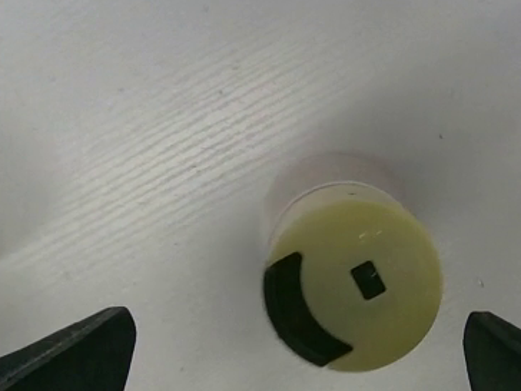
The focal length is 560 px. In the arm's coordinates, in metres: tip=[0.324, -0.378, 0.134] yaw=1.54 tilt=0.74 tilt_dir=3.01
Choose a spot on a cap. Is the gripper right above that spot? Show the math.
Cap: pixel (361, 280)
Going straight down, the gripper lands at: (298, 321)
Gap right in the picture ≈ 0.015 m
Gap up in the picture ≈ 0.013 m
Picture right, in the arm's axes = (cos(yaw), sin(yaw)) = (cos(1.54), sin(1.54)) = (0.031, 1.000)
Picture up, in the arm's axes = (-sin(yaw), cos(yaw)) = (-1.000, 0.031)
Move = gap right · picture right + gap up · picture up = 0.015 · (0.031, 1.000) + 0.013 · (-1.000, 0.031) = (-0.013, 0.015) m
Goal = tip + move = (0.324, -0.378) + (-0.013, 0.015) = (0.311, -0.363) m
Length of the move = √((-0.013)² + 0.015²) = 0.01985 m
Lined up (within 0.02 m)? 0.01985 < 0.02, so yes
